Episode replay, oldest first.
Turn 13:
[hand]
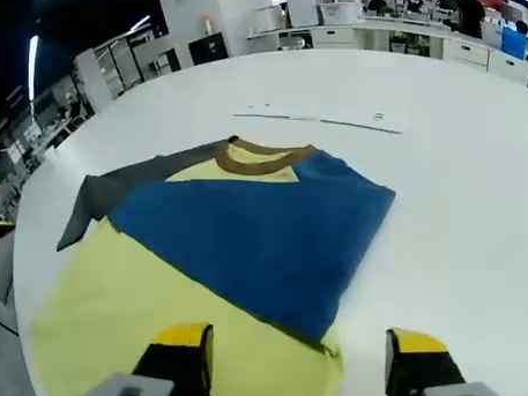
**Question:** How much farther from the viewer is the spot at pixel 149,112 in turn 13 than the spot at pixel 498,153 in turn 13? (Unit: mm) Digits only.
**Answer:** 459

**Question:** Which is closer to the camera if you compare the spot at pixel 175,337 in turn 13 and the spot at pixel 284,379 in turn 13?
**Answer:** spot at pixel 175,337 in turn 13

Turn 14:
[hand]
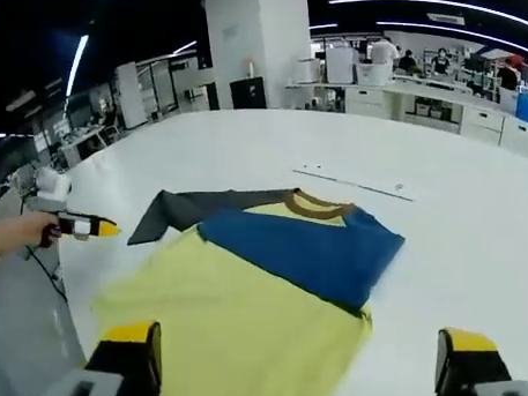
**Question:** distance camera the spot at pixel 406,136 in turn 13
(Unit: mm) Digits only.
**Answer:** 271

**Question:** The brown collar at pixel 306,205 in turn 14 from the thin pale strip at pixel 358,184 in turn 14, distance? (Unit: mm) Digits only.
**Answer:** 131

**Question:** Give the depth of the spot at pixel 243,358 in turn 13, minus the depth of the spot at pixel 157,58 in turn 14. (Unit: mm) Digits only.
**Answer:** -4890

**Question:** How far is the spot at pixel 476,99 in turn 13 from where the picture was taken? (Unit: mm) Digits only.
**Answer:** 326

